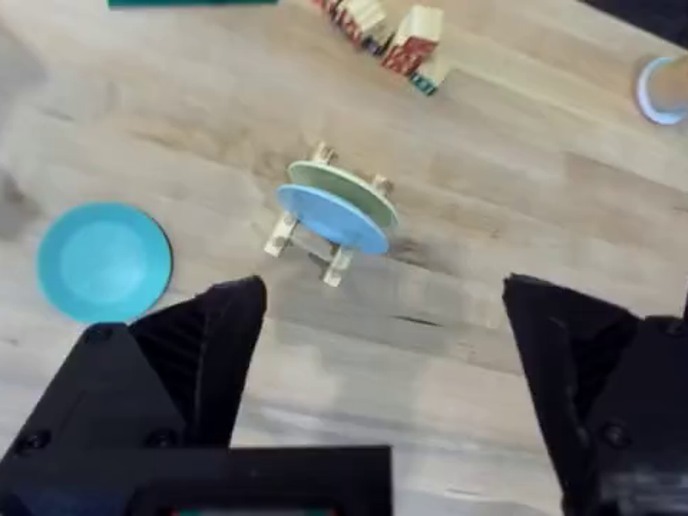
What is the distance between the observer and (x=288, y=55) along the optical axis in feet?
1.798

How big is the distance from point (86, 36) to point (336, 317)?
36.4 centimetres

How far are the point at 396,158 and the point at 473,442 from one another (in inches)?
12.81

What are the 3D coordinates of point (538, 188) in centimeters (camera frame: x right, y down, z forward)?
(22.6, -8.1, 59.5)

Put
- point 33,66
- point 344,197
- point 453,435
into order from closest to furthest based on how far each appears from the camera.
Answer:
1. point 344,197
2. point 33,66
3. point 453,435

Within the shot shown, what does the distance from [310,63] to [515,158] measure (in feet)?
0.827

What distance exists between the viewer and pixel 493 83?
0.587 meters

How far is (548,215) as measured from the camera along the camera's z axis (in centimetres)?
59.7

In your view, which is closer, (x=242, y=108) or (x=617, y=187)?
(x=242, y=108)

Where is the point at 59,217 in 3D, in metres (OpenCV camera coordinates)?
(-0.264, -0.038, 0.508)

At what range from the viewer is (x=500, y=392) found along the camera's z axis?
58.3 cm

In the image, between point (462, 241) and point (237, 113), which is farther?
point (462, 241)

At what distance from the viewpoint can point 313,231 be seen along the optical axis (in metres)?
0.544

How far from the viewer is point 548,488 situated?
0.590 m

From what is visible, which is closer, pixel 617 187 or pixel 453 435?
pixel 453 435

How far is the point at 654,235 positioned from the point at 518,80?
0.256 m

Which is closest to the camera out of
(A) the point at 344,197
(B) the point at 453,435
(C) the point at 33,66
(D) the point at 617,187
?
(A) the point at 344,197

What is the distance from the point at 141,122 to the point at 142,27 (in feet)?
0.306

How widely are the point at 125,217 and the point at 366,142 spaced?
9.87 inches

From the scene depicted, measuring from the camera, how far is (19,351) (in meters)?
0.506

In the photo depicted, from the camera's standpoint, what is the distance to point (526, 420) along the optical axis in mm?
587

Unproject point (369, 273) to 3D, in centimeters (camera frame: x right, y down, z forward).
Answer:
(2.7, 1.6, 56.0)

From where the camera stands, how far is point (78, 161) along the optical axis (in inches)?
20.26
